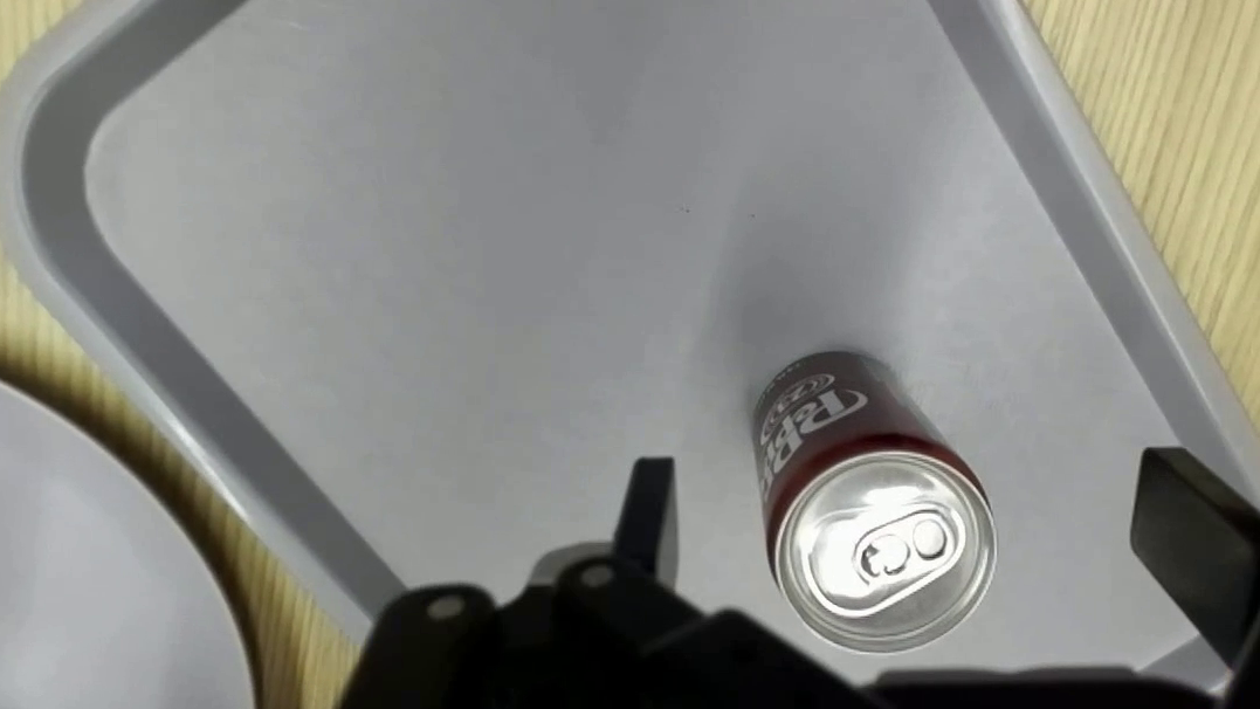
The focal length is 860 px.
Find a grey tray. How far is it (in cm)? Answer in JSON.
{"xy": [459, 272], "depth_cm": 29.0}
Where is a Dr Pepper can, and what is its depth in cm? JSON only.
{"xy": [875, 501], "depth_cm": 20.4}
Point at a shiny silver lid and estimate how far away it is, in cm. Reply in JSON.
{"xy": [886, 552], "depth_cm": 20.6}
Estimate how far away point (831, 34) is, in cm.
27.4
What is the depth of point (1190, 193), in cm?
29.1
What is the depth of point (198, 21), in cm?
26.9
